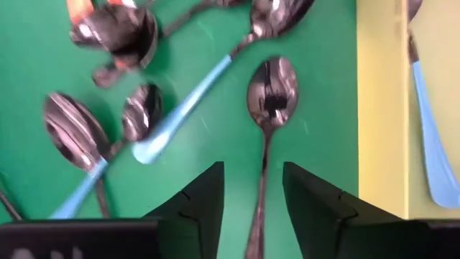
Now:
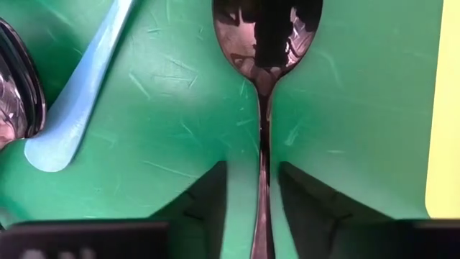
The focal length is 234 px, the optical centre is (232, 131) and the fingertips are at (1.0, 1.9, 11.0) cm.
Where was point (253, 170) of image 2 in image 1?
[256, 177]
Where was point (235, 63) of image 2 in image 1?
[254, 117]
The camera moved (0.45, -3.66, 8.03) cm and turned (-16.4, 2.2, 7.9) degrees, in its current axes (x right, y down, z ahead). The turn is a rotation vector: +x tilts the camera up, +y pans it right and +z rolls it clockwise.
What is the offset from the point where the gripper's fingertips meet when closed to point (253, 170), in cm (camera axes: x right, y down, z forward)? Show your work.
Match in image 1: (256, 177)
Lens distortion: small
Without the rotation = (256, 177) rotated by (16.4, -2.2, -7.9) degrees = (248, 106)
Parallax in y = 106 - 170 = -64 px
Pixels from centre = 106 - 131 = -25 px
Depth = (focal length * move down - pixels from centre * move ahead) / parallax = (234 * (-3.66) - (-25) * 8.03) / (-64) = (-856.44 - (-200.75)) / (-64) = -655.69 / (-64) = 10.2 cm
Right of the camera = (x - centre x) * depth / focal length = (253 - 232) * 10.2 / 234 = 0.9 cm
Down from the camera = (y - centre y) * depth / focal length = (170 - 131) * 10.2 / 234 = 1.7 cm
From the fingertips = (right, down, depth) - fingertips = (0.9, 1.7, 10.2) - (1.0, 1.9, 11.0) = (-0.1, -0.2, -0.8) cm
Would the fingertips close on that exact spot? yes
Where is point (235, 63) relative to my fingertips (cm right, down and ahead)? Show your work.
Match in image 1: (254, 117)
Lens distortion: small
Without the rotation = (254, 117) rotated by (16.4, -2.2, -7.9) degrees = (239, 44)
Parallax in y = 44 - 63 = -19 px
Pixels from centre = 44 - 131 = -87 px
Depth = (focal length * move down - pixels from centre * move ahead) / parallax = (234 * (-3.66) - (-87) * 8.03) / (-19) = (-856.44 - (-698.61)) / (-19) = -157.83 / (-19) = 8.3 cm
Right of the camera = (x - centre x) * depth / focal length = (235 - 232) * 8.3 / 234 = 0.1 cm
Down from the camera = (y - centre y) * depth / focal length = (63 - 131) * 8.3 / 234 = -2.4 cm
From the fingertips = (right, down, depth) - fingertips = (0.1, -2.4, 8.3) - (1.0, 1.9, 11.0) = (-0.9, -4.3, -2.7) cm
Would the fingertips close on that exact spot? no
